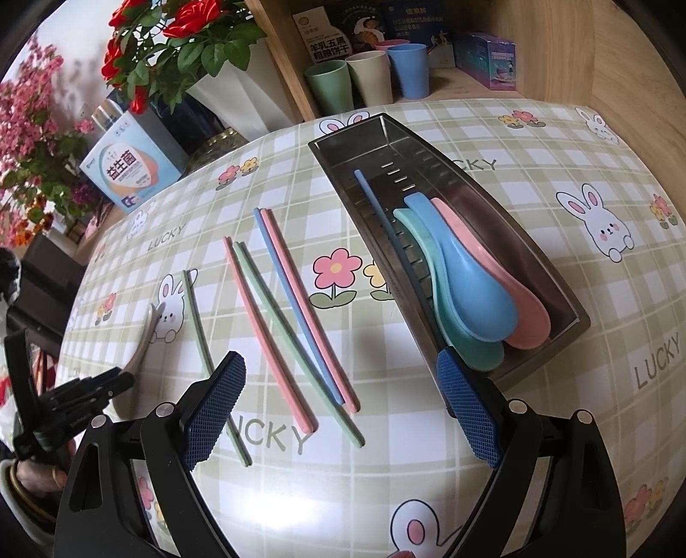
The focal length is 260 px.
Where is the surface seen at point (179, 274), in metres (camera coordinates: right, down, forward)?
(-0.198, -0.013, 0.288)

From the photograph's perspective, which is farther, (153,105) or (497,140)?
(153,105)

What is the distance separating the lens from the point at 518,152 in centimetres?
22.7

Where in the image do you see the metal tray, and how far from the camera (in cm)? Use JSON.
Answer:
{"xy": [515, 223], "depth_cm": 14.1}

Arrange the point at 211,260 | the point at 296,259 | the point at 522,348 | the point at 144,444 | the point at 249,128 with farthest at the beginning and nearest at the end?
the point at 249,128 > the point at 211,260 > the point at 296,259 > the point at 522,348 > the point at 144,444

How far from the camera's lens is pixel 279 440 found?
161 millimetres

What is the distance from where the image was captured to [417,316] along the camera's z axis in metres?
0.135

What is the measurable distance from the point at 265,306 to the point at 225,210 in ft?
0.581

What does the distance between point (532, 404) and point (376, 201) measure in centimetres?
20.9

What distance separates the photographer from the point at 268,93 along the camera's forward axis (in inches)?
13.07

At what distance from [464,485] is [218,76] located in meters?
0.523

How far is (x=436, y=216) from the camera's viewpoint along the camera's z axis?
0.595 feet

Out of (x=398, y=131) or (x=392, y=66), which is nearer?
(x=398, y=131)

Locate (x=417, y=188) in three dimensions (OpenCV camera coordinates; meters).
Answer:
(0.076, -0.093, 0.236)

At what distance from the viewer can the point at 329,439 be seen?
154 millimetres

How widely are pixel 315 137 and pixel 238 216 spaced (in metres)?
0.159

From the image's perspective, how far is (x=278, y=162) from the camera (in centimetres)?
33.9

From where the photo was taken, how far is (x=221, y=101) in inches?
12.58
